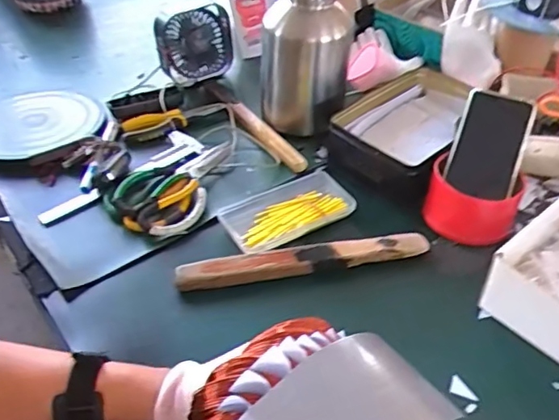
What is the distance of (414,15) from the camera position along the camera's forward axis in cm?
96.2

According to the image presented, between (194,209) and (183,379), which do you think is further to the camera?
(194,209)

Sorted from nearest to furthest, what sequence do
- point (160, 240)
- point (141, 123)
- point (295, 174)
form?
point (160, 240), point (295, 174), point (141, 123)

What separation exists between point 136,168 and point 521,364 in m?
0.520

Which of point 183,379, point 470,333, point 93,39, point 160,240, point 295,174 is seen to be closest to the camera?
point 183,379

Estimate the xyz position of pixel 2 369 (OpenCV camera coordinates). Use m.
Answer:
(-0.207, 0.119, 0.415)

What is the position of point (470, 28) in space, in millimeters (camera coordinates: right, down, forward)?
(295, -280, 856)

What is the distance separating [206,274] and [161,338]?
84 millimetres

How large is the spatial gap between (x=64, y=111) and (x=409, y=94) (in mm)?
514

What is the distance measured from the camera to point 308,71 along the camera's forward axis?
0.745 metres

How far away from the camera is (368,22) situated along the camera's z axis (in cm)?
97.0

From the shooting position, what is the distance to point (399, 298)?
60.6cm

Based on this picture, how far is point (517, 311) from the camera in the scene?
542mm

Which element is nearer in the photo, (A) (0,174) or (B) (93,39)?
(A) (0,174)

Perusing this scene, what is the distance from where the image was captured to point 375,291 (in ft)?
2.012

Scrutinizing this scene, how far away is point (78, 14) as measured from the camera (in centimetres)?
113.3

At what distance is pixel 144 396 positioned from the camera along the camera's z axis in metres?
0.412

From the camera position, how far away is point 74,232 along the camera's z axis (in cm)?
66.1

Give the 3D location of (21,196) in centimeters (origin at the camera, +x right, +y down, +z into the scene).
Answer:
(-33.7, -1.7, 72.7)

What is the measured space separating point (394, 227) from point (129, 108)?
16.87 inches

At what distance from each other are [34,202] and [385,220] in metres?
0.445

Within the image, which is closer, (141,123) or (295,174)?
(295,174)

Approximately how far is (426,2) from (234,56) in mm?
351
